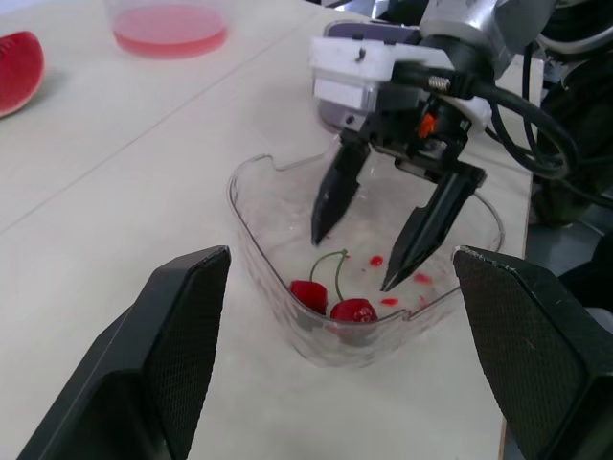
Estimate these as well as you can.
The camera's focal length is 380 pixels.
Input: Compute the depth of the surface at column 89, row 156 in camera coordinates. Use centimetres. Just the number.
Output: 36.2
Input: Where along the depth axis is the surface at column 585, row 321, counting from the camera? Use centimetres. Just the number.
Output: 6.3
Input: Tell me which of the surface at column 388, row 90 and the surface at column 520, row 46 is more distant from the lens.
Output: surface at column 520, row 46
Input: Depth to the surface at column 329, row 387, please. Use centimetres. Just the number.
Output: 22.7
Input: Determine the distance from the surface at column 302, row 388 to the surface at column 388, row 90. Use centimetres. Just the number.
Output: 17.3
Input: Let me know whether the surface at column 558, row 34 is farther from the camera than 38 centimetres.
Output: Nope
